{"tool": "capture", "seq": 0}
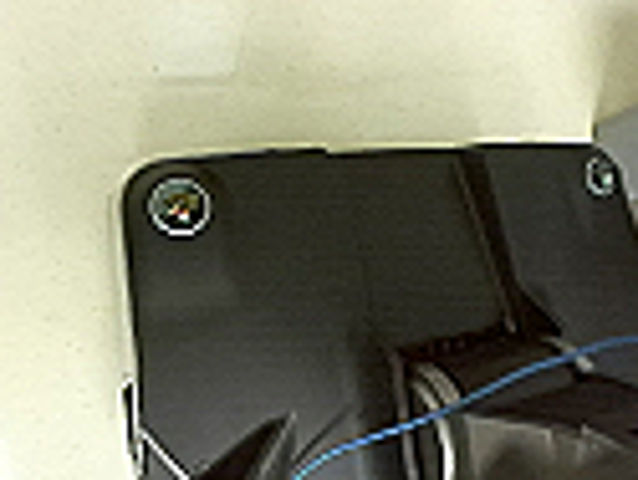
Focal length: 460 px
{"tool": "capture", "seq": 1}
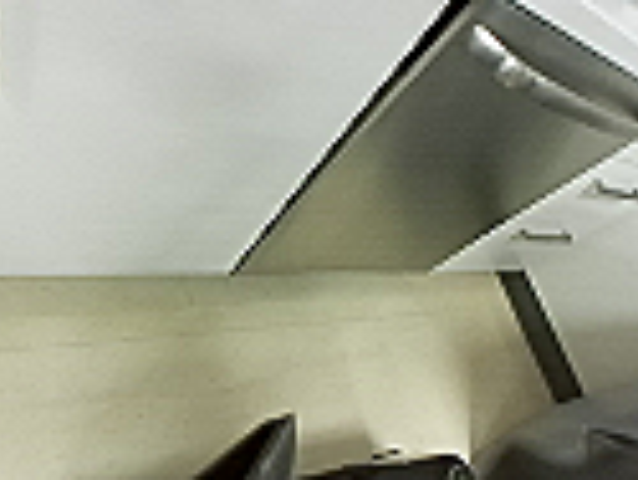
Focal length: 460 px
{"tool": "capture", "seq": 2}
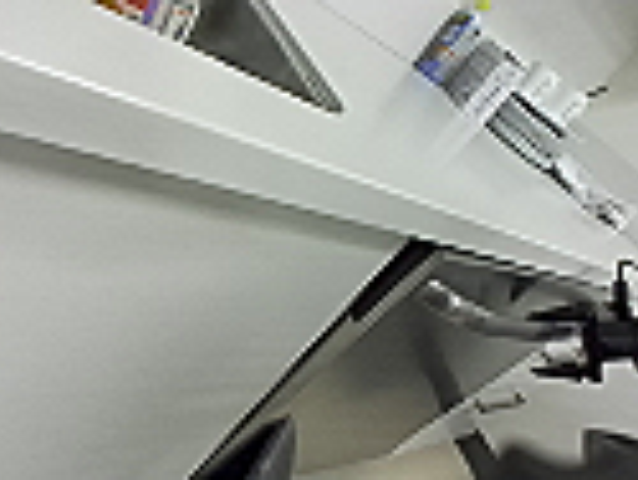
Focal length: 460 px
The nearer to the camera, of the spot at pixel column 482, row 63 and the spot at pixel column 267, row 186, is the spot at pixel column 267, row 186.
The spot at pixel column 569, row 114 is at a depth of one hundred thirteen centimetres.
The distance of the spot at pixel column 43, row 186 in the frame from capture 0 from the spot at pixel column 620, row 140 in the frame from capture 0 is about one hundred eight centimetres.
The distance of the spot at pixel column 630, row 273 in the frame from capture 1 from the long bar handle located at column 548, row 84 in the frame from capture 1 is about one hundred two centimetres.
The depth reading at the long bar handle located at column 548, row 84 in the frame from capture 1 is fifty-seven centimetres.
